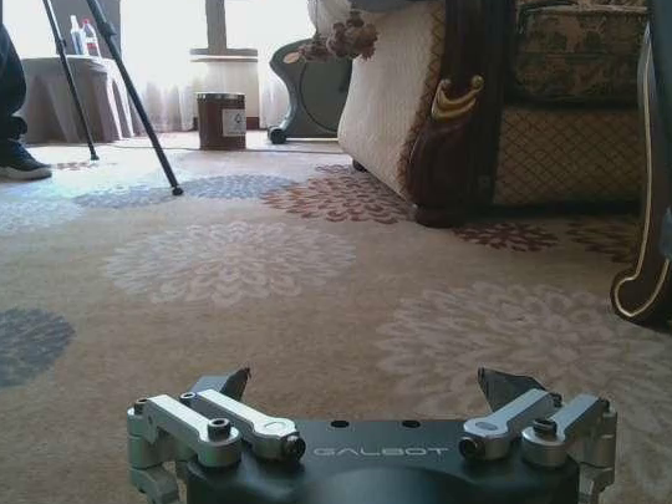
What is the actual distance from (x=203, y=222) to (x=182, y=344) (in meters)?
0.554

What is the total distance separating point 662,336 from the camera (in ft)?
1.928

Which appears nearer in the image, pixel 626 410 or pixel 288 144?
pixel 626 410

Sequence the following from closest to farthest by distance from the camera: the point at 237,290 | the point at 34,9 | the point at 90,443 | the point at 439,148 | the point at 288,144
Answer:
the point at 90,443, the point at 237,290, the point at 439,148, the point at 288,144, the point at 34,9

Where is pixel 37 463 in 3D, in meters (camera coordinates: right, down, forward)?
(-0.239, 0.170, 0.384)

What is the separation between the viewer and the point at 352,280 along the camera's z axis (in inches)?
30.07

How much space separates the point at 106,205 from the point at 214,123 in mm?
1034

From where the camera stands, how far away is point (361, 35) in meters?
0.912

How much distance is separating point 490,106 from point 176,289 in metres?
0.704

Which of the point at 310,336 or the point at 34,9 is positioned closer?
the point at 310,336

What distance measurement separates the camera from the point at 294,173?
1.659m

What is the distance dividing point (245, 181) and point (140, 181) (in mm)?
331

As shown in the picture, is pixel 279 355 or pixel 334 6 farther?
pixel 334 6

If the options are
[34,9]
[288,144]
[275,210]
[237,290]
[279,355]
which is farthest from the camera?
[34,9]

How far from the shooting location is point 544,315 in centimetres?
64.7

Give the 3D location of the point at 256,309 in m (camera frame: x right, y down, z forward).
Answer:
(-0.107, 0.078, 0.662)

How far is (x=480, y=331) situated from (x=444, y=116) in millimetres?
520

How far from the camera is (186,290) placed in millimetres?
722

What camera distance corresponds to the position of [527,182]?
1.062 metres

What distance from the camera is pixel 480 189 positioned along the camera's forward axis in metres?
1.052

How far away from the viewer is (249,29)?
3.234 m

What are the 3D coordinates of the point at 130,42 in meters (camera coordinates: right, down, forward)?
(-1.229, -1.249, 2.933)

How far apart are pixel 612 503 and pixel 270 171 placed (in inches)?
59.24
